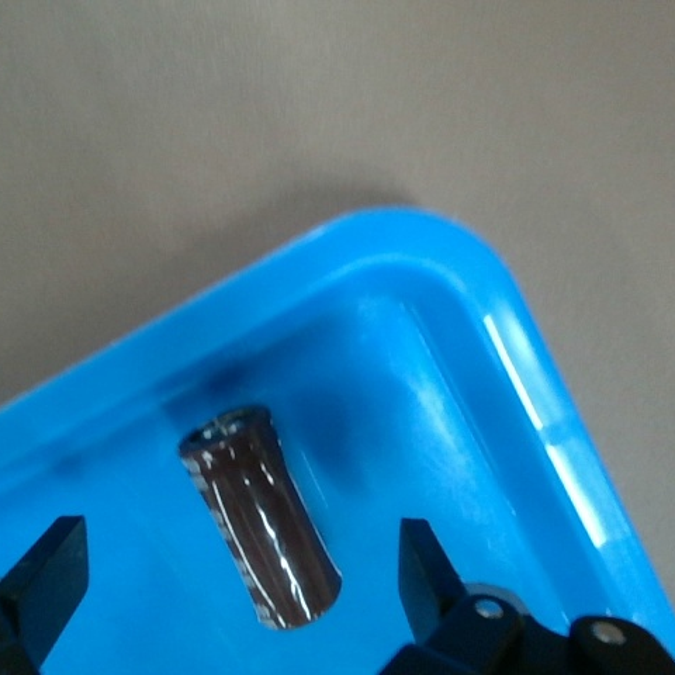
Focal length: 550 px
[request] How do I get my jaws over to the capacitor? Need all three directions. (Unit: cm) Answer in a sentence.
[reply] Reaching the capacitor means the fingers travel 0.6 cm right, 1.5 cm up and 1.0 cm back.
